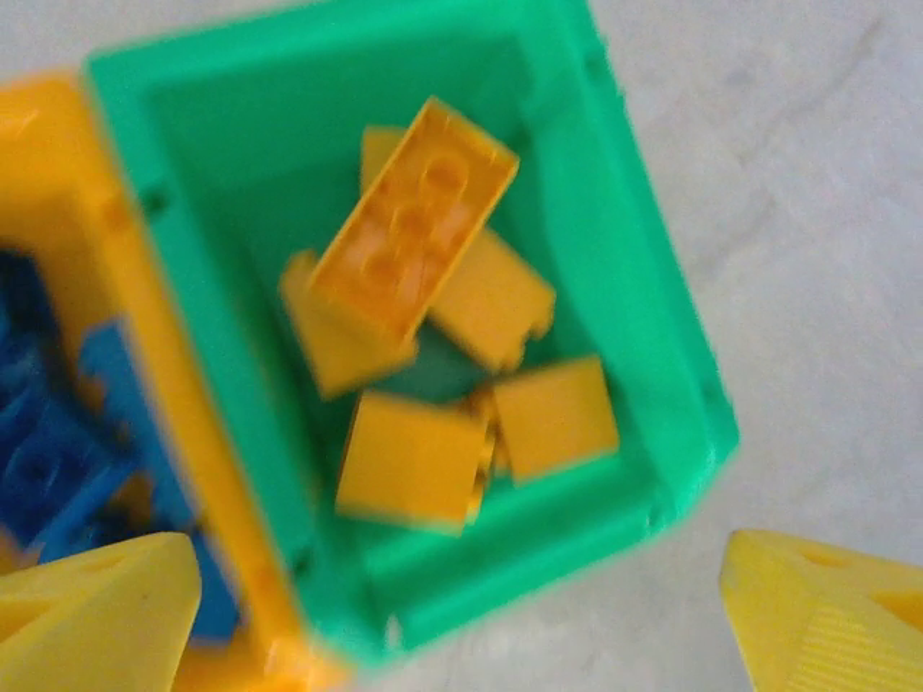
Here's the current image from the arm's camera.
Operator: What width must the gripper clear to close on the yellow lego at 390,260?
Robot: About 3.1 cm
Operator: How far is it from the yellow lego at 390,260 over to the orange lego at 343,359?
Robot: About 3.6 cm
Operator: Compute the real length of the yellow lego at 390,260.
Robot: About 6.5 cm
